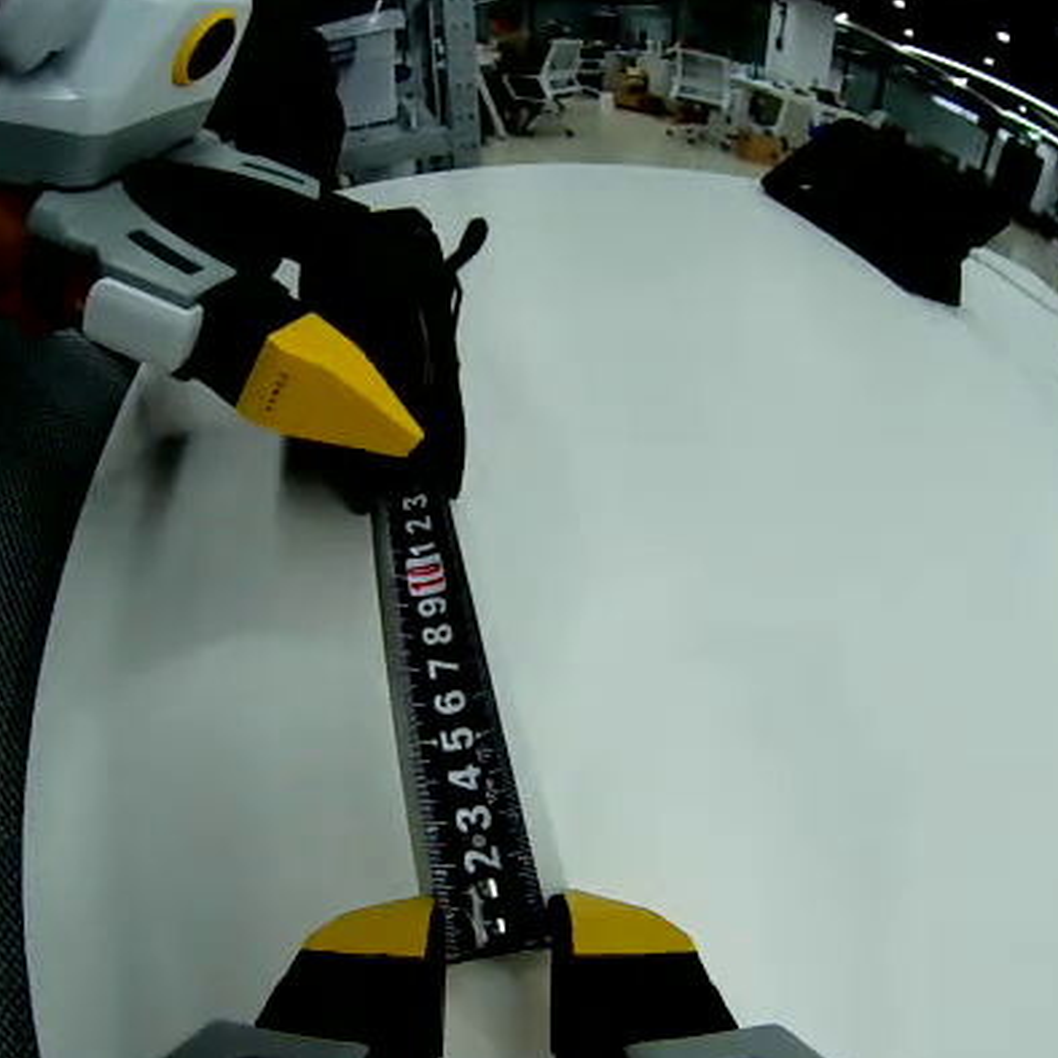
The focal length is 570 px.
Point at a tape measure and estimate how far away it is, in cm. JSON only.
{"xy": [468, 812], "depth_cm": 11.6}
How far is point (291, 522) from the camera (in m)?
0.19
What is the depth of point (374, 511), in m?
0.18
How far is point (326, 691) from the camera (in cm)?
15.5
